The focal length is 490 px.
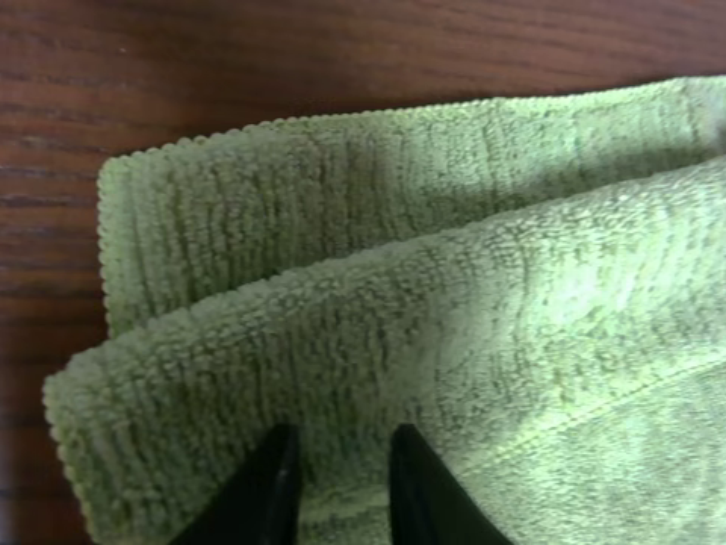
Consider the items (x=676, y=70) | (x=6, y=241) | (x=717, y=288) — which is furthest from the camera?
(x=676, y=70)

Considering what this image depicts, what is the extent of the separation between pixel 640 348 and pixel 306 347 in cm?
8.9

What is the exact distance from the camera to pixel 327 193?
0.349 feet

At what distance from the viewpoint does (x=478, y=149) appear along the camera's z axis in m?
0.127

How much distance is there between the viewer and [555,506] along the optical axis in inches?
4.61

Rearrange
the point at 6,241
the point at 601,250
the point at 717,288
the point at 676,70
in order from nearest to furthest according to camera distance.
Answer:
1. the point at 6,241
2. the point at 601,250
3. the point at 717,288
4. the point at 676,70

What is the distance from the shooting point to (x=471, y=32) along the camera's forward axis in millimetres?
134

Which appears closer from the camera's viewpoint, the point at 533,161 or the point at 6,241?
the point at 6,241

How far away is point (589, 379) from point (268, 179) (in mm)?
88

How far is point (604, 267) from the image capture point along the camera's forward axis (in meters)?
0.117

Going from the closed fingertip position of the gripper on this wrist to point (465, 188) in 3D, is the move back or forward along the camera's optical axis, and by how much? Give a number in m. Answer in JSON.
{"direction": "forward", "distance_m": 0.030}

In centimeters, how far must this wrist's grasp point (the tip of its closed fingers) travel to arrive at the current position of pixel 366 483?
1.0

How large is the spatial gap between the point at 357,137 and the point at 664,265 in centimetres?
8.4

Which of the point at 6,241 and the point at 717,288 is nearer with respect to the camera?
the point at 6,241

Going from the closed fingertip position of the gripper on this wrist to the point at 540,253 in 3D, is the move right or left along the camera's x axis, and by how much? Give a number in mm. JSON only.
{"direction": "right", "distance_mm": 44}

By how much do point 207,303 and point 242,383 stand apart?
0.016 m

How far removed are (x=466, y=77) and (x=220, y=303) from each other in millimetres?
90

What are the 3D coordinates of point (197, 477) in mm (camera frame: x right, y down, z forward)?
(-29, 35, 83)

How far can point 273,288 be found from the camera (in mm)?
90

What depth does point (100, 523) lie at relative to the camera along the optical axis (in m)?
0.077

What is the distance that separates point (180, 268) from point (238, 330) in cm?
1.8

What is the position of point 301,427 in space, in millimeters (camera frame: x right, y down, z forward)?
(-12, 29, 91)

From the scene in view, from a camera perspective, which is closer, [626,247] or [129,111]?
[129,111]

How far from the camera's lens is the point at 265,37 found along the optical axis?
11.0 centimetres

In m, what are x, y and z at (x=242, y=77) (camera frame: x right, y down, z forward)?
(-0.027, -0.043, 0.108)

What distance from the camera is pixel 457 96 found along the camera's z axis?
131 mm

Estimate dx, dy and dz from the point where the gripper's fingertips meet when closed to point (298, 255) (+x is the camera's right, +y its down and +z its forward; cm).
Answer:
(-0.8, -3.8, 0.8)
